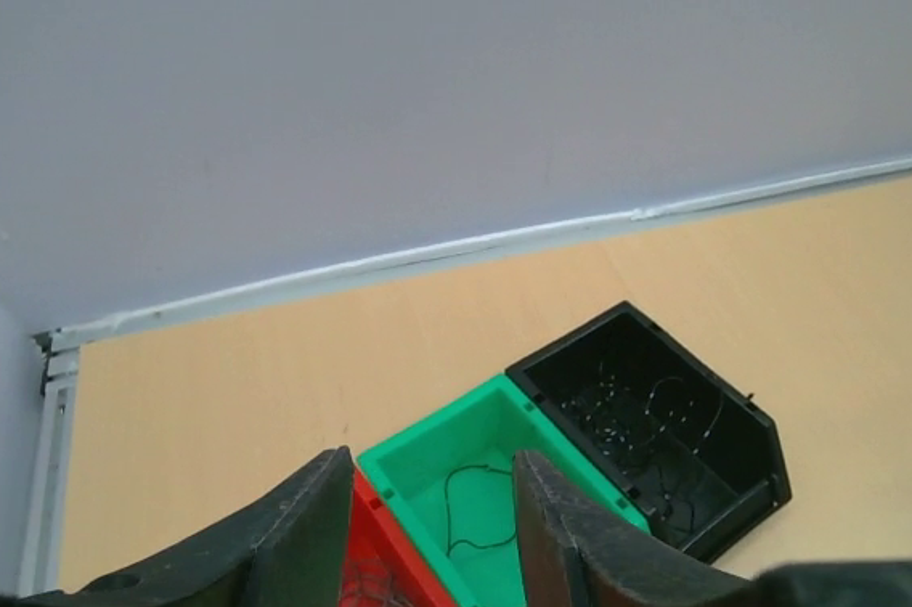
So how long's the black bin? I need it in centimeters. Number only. 18.1
